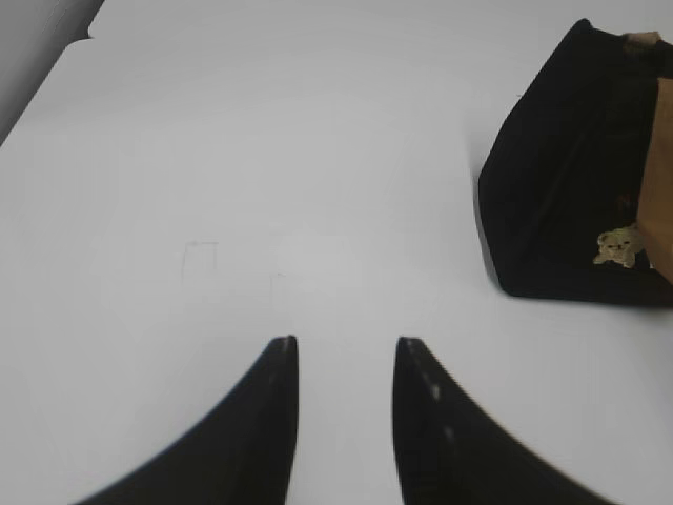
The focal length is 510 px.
### The bag near (573, 201) or the table near (137, 158), which one's closer?
A) the bag
B) the table
A

### I want to know how far the bag near (573, 201) is from the table near (137, 158).
A) 22.3 cm
B) 68.4 cm
C) 32.4 cm
D) 47.1 cm
D

### Could you estimate how far pixel (62, 236) is from the camera?
A) 52.0 cm
B) 23.7 cm
C) 10.8 cm
D) 4.9 cm
A

### Need depth of pixel (92, 271) from the camera.
A) 79.1 cm
B) 48.9 cm
B

### From the camera, how far is pixel (464, 46)?
A) 52.1 cm
B) 81.7 cm
B

### distance from camera to pixel (400, 53)?
A) 19.0 cm
B) 79.9 cm
C) 39.0 cm
D) 9.3 cm
B

